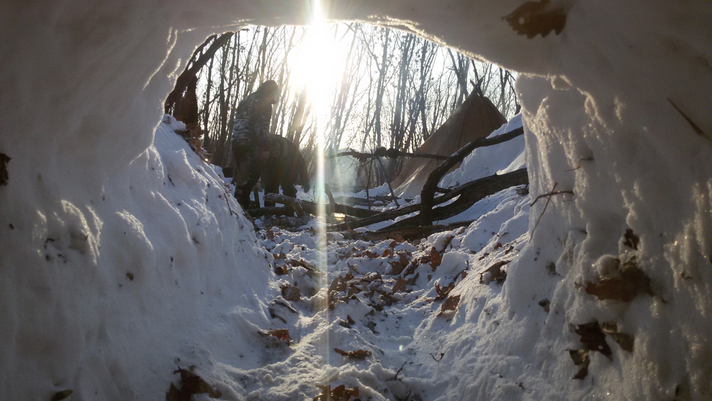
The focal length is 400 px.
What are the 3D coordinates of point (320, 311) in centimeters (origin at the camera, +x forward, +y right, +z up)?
(290, -26, -80)

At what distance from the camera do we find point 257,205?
8719 mm

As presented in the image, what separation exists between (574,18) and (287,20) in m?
1.02

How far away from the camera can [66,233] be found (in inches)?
56.2

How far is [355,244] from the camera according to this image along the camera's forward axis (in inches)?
219

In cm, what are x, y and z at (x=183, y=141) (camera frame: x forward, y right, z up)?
(335, -144, 49)

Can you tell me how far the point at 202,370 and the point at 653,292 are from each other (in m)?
1.74

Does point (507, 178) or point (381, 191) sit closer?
point (507, 178)

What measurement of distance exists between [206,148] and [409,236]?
11321 millimetres

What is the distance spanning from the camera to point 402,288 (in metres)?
3.64

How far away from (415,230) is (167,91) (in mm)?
4568

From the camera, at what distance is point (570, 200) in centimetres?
168

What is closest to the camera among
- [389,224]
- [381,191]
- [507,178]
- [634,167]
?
[634,167]

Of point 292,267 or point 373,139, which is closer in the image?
point 292,267

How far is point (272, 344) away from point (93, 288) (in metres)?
1.08

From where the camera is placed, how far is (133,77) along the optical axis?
1596 millimetres

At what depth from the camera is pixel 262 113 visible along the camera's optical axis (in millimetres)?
7652

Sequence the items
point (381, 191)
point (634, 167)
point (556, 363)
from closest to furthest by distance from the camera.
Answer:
1. point (634, 167)
2. point (556, 363)
3. point (381, 191)

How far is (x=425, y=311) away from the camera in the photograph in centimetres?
299

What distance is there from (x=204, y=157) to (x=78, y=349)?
8.13 feet

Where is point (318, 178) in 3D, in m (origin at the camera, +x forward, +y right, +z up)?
(14.34, -1.35, 0.80)

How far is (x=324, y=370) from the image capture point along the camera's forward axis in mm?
1994
